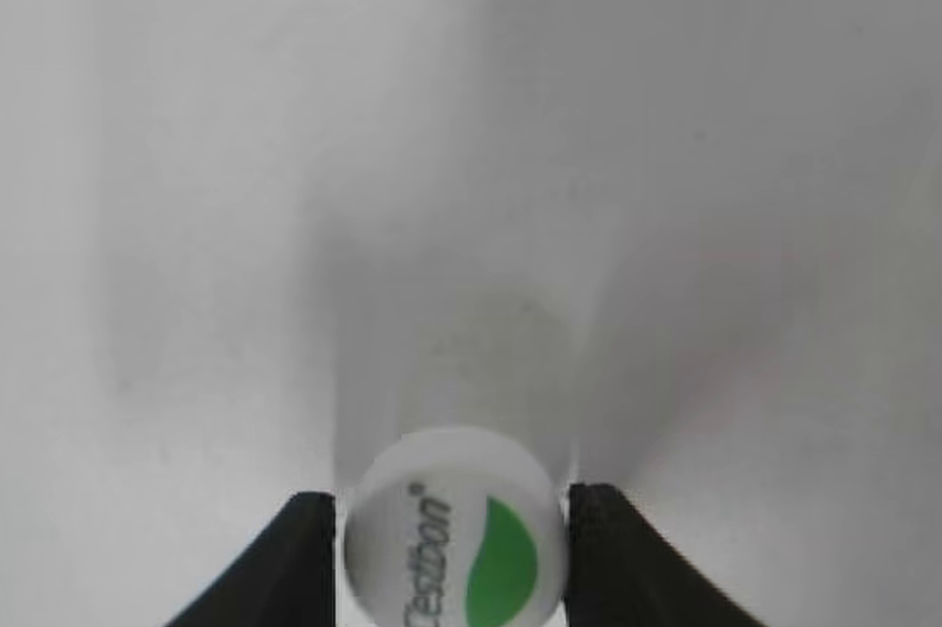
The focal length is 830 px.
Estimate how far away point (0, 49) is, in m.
0.112
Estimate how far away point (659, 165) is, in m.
0.107
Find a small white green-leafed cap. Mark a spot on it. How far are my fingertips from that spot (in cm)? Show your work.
Where the fingertips would meet: pixel (451, 550), depth: about 12.1 cm
Small white green-leafed cap: pixel (453, 565), depth: about 10.9 cm
Ahead = object depth - fingertip depth = 10.9 - 12.1 = -1.2 cm
Right of the fingertips: about 0.0 cm
Down from the fingertips: about -0.1 cm
Total distance = sqrt(ahead^2 + right^2 + down^2) = sqrt((-1.2)^2 + 0.0^2 + (-0.1)^2) = 1.2 cm
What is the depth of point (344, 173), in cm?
11.2
